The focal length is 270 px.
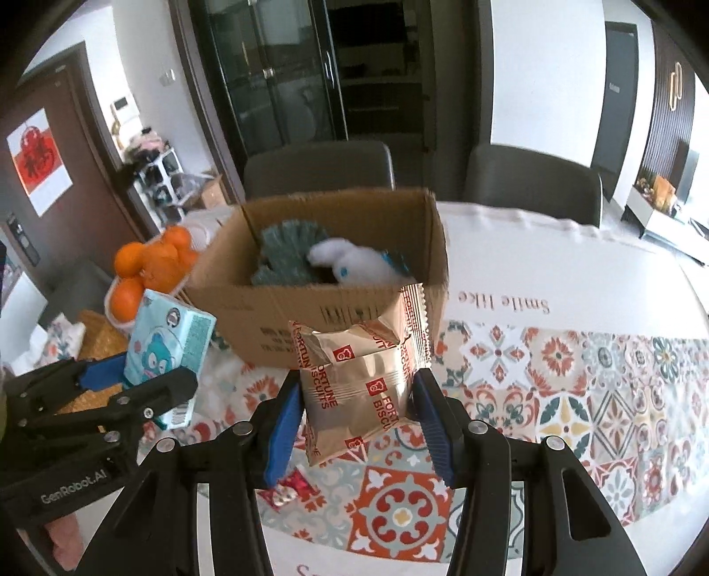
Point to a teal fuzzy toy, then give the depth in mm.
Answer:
(284, 253), 289 mm

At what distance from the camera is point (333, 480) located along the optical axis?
23.7cm

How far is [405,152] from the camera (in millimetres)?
2426

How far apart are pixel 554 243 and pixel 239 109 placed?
65.70 inches

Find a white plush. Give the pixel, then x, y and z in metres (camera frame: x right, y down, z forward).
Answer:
(359, 266), at (0.001, -0.043, 0.299)

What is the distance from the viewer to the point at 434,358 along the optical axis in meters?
0.311

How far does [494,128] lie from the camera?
951 millimetres

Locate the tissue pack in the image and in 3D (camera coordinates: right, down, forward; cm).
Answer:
(169, 341), at (-9.8, 1.9, 11.7)

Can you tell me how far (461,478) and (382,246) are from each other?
0.963ft

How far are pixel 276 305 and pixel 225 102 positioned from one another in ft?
5.445

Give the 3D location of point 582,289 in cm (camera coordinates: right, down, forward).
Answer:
(37.0, -2.6, 34.0)

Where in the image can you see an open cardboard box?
(275,310)

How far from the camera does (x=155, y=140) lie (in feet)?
3.767

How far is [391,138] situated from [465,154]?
5.933 ft

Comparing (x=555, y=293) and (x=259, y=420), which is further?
(x=555, y=293)

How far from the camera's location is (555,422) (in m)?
0.233

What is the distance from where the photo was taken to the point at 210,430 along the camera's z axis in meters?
0.280

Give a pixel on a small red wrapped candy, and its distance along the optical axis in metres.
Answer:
(288, 488), 0.219 metres

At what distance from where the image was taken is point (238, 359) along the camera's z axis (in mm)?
343

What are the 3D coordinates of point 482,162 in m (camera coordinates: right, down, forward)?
(0.267, -0.308, 0.488)

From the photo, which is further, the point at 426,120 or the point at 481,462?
the point at 426,120
